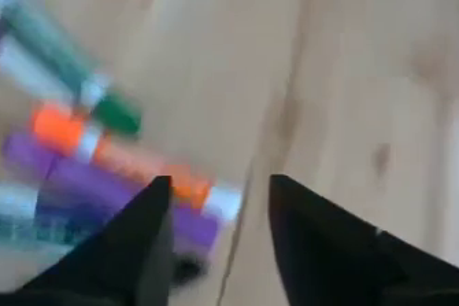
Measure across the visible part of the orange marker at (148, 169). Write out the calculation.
True size ~ 11.9 cm
Edge pixels: (33, 115), (238, 212)
Size in the image = sqrt((238 - 33)**2 + (212 - 115)**2) = 227 px
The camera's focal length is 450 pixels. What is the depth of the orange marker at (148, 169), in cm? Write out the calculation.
Distance from the camera = focal length * true size / size in the image = 450 * 11.9 / 227 = 23.6 cm
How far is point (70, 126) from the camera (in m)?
0.23
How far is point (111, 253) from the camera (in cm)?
6.8
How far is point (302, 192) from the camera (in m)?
0.10
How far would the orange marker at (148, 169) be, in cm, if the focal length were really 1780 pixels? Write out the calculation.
Distance from the camera = focal length * true size / size in the image = 1780 * 11.9 / 227 = 93.3 cm
